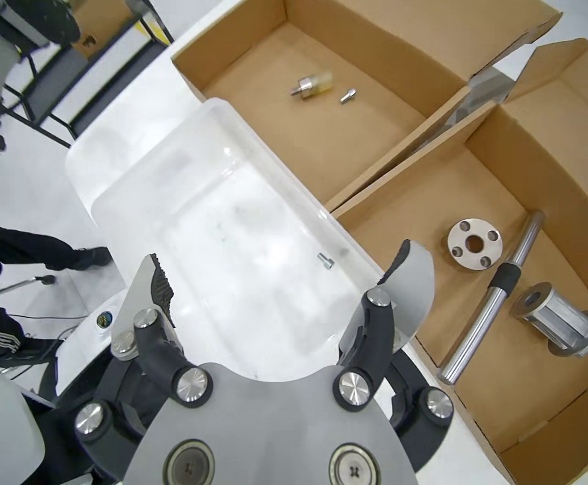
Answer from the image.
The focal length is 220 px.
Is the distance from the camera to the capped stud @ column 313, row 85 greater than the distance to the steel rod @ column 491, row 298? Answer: yes
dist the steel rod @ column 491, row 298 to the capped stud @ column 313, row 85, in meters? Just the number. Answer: 0.344
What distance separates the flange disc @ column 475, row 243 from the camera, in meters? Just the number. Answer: 0.241
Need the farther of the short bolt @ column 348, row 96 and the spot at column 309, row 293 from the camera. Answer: short bolt @ column 348, row 96
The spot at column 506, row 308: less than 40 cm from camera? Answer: yes
